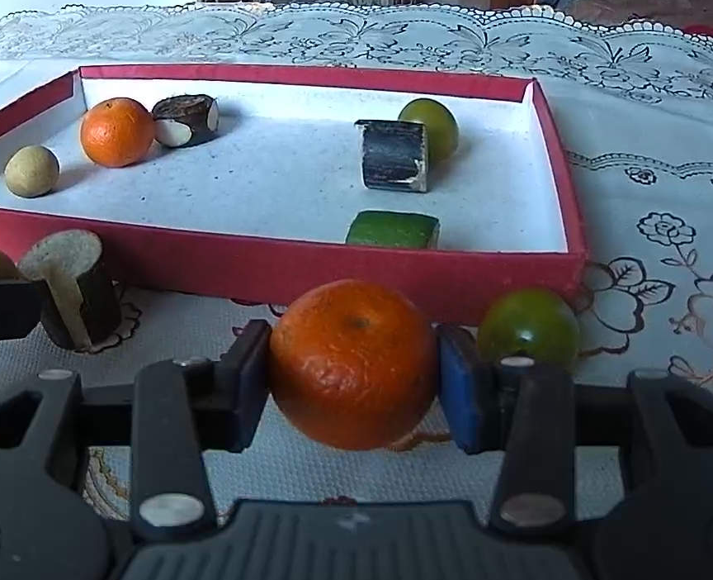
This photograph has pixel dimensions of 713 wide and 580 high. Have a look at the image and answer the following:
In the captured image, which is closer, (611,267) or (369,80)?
(611,267)

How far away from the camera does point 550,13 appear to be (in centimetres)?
56.1

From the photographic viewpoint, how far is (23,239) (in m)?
0.233

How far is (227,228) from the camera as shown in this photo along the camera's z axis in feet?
0.907

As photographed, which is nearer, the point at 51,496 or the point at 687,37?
the point at 51,496

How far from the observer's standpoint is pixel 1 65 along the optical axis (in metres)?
0.504

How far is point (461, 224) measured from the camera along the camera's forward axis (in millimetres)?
277

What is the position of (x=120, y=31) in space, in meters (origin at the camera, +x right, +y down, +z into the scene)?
(-0.261, -0.274, 0.596)

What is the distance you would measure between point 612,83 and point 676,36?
0.173 metres

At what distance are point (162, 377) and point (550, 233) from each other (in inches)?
8.11

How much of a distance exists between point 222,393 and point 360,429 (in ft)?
0.111

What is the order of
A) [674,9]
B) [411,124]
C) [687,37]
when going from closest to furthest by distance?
[411,124]
[687,37]
[674,9]

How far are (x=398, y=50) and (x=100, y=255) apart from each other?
1.238ft

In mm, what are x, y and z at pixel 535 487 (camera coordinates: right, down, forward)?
(20, 23, 65)

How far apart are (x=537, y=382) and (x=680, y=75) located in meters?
0.492

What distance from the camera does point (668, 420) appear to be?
0.075m

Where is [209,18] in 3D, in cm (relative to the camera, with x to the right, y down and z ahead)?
(-16.2, -29.0, 60.9)

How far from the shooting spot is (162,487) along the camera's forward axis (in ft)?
0.215

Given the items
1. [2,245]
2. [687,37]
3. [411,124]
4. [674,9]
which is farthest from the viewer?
[674,9]

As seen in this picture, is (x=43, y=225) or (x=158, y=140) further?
(x=158, y=140)

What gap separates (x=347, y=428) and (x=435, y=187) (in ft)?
0.653

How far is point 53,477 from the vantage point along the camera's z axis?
0.220 feet

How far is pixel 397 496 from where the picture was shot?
170mm
